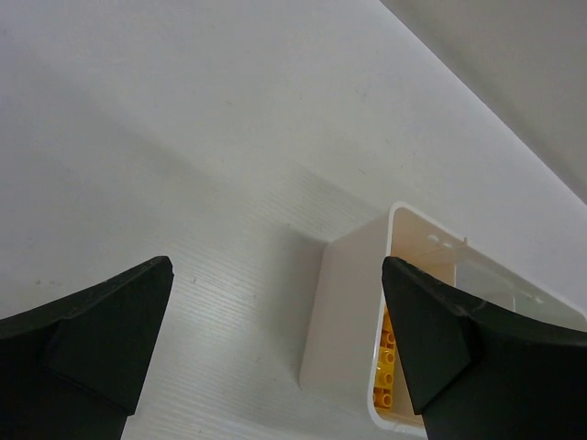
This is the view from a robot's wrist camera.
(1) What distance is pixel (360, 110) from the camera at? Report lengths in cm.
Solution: about 40 centimetres
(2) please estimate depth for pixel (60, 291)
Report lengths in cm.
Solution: about 21 centimetres
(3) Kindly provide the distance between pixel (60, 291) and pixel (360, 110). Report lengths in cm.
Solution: about 33 centimetres
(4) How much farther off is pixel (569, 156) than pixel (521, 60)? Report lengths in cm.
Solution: about 12 centimetres
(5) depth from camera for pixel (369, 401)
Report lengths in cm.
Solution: about 19 centimetres
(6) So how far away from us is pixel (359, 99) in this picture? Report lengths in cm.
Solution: about 40 centimetres
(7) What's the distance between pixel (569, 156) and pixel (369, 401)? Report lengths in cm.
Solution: about 67 centimetres
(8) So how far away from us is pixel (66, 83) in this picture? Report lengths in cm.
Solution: about 24 centimetres
